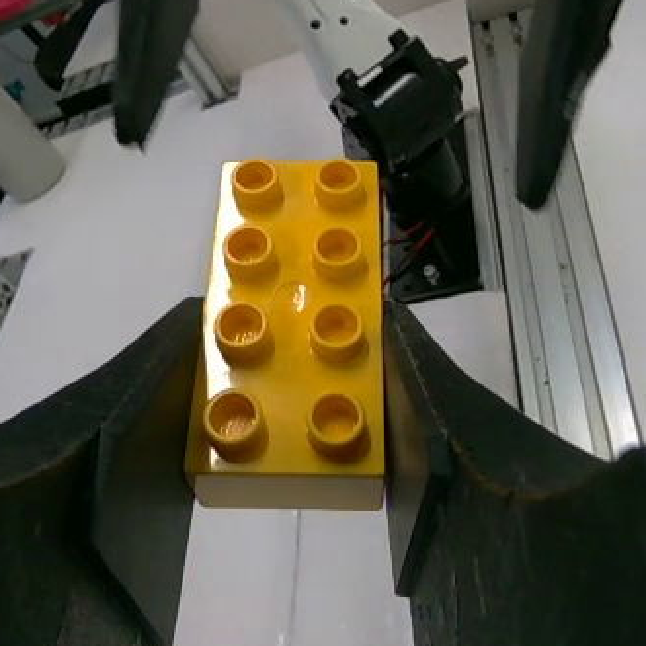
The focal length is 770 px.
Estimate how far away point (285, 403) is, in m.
0.122
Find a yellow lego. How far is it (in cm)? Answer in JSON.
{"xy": [287, 422], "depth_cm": 12.0}
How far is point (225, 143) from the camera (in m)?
0.824
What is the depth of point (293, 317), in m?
0.131
